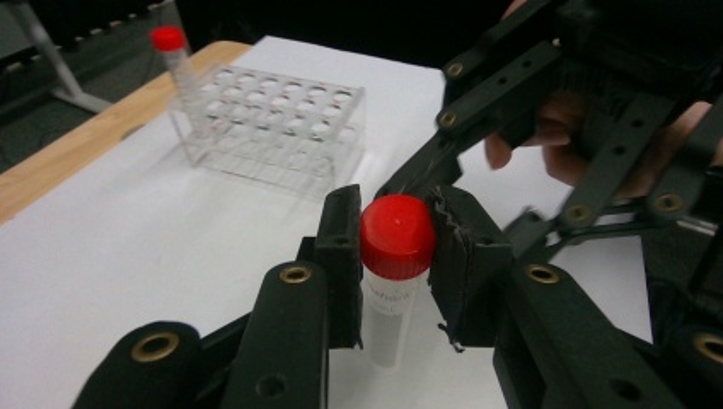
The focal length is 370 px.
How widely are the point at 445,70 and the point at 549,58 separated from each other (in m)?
0.04

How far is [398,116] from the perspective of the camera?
1.397ft

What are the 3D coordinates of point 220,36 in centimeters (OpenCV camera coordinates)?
(-54.3, -65.1, 142.1)

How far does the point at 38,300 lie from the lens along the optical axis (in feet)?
0.87

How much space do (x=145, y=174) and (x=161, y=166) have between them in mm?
16

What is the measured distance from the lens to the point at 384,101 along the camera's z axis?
0.45 meters

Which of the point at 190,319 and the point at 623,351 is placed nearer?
the point at 623,351

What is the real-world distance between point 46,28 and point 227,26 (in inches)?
41.91

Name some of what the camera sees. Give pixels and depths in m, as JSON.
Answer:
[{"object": "white sheet", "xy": [128, 239], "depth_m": 0.304}]

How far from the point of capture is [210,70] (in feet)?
1.14

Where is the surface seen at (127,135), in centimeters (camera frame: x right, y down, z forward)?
(-27.4, -8.2, 43.0)

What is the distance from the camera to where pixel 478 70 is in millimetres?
152

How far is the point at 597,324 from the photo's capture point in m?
0.06

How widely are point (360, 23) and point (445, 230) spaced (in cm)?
110.8

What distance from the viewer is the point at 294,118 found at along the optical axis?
1.001 feet

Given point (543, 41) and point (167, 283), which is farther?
point (167, 283)

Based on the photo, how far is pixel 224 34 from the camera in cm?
142.2

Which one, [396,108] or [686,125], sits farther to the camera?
[396,108]
